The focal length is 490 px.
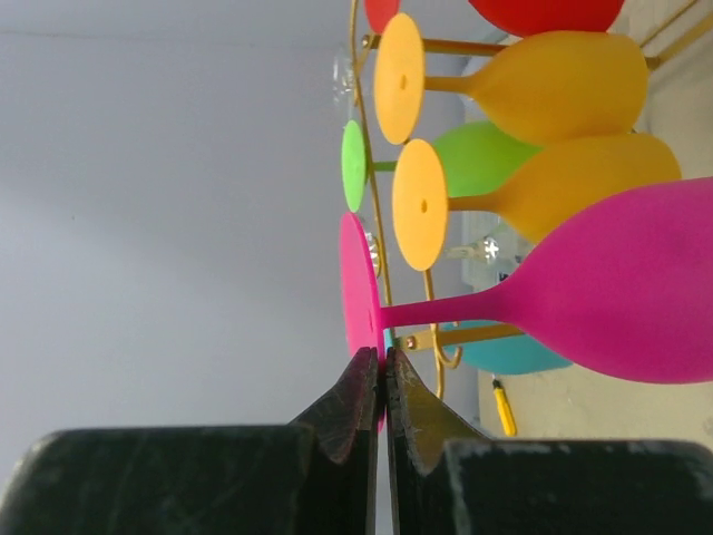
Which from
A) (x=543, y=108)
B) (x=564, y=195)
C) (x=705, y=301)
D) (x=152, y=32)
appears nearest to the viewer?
(x=705, y=301)

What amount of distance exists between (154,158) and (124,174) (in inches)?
2.14

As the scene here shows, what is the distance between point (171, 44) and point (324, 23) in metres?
0.26

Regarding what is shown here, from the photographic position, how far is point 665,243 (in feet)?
0.49

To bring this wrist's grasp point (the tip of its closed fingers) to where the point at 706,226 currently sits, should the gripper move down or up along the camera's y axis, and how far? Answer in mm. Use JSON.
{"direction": "up", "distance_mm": 42}

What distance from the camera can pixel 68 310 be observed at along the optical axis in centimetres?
82.6

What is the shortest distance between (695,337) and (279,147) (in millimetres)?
807

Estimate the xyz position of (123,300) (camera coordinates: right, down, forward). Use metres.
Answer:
(-0.393, 0.056, 0.842)

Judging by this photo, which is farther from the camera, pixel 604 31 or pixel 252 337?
pixel 252 337

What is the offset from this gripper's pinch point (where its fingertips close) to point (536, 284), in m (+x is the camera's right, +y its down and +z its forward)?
(0.053, -0.022, 0.014)

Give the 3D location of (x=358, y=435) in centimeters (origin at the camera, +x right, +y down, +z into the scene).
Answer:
(0.0, 2.8, 7.9)

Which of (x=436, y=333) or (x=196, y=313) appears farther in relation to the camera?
(x=196, y=313)

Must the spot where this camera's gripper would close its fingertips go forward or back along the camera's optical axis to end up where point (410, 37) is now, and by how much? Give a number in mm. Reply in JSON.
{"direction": "forward", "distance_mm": 129}

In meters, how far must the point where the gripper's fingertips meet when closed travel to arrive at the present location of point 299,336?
0.77

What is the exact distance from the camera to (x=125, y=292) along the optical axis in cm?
84.2

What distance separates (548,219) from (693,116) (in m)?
0.30

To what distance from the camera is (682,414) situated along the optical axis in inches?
19.27

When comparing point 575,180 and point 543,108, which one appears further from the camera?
point 543,108

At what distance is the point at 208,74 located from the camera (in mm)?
847

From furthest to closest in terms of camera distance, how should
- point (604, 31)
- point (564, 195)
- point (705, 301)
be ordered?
point (604, 31) > point (564, 195) > point (705, 301)

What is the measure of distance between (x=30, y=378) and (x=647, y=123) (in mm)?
965

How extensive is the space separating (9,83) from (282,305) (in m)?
0.55

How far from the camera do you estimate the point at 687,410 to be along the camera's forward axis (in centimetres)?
48.1

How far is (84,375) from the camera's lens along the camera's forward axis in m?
0.83

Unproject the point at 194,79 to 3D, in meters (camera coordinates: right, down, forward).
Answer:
(-0.274, -0.318, 0.843)

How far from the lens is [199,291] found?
2.842 ft

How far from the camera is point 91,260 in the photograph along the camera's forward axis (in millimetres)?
829
